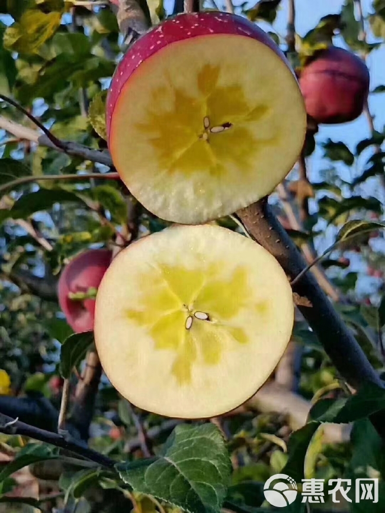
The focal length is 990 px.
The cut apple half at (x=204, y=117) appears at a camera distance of 43.1cm.
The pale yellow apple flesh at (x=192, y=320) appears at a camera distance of 46.7cm.
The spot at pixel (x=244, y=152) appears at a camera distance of 44.0cm.
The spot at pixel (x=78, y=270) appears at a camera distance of 69.8cm.
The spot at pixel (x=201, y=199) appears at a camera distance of 43.5cm.
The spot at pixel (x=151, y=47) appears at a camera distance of 41.0cm.
